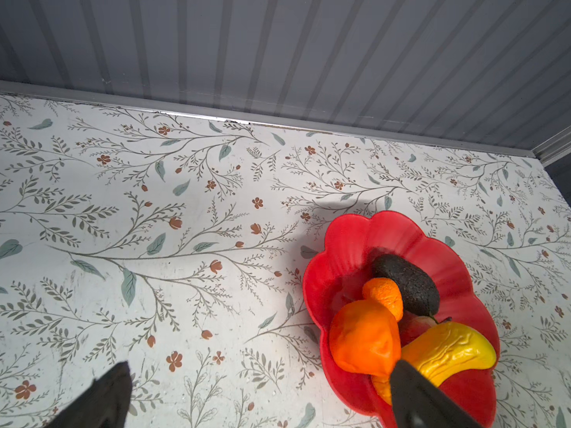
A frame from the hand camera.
lateral correction for the dark avocado seen at (419, 291) = right
end effector tip to the orange round seen at (380, 288) distance (millimeters) = 265
forward distance from fingertips along the approach axis to the dark avocado seen at (419, 291) (millimeters) = 193
